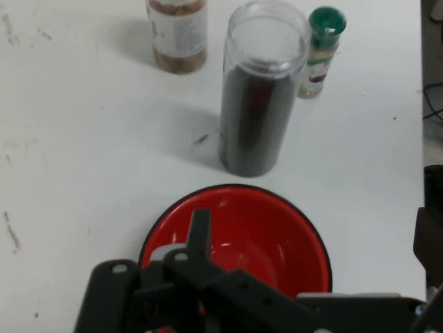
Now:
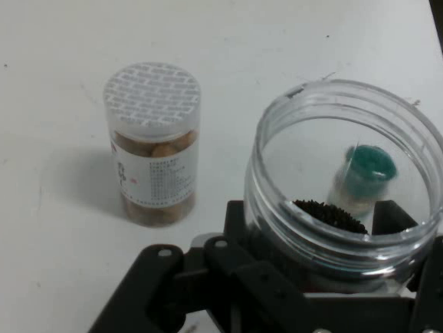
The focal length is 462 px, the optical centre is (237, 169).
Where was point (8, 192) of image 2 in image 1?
[74, 46]
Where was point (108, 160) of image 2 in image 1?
[144, 25]
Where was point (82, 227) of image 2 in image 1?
[127, 72]
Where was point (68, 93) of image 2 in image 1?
out of view
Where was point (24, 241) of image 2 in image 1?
[89, 79]
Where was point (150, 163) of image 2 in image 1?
[173, 21]
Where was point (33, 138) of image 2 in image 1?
[87, 7]
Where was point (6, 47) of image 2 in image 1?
out of view
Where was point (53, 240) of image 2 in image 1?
[108, 79]
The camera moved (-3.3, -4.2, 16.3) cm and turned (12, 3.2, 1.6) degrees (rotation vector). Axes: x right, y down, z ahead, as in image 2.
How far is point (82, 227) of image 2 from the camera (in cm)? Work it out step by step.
Match in image 1: (127, 72)
Lens distortion: small
Without the rotation = (127, 72) rotated by (-12, -3.2, -1.6) degrees = (101, 173)
Disparity in y = 173 - 227 = -54 px
Pixels from centre = 173 - 169 = 4 px
Depth = (focal length * move down - pixels from centre * move ahead) / disparity = (462 * (-4.2) - 4 * 16.3) / (-54) = (-1940.4 - 65.2) / (-54) = -2005.6 / (-54) = 37.1 cm
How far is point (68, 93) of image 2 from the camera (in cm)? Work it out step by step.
Match in image 1: out of view, so can't triangulate
Estimated depth ≈ 47.1 cm
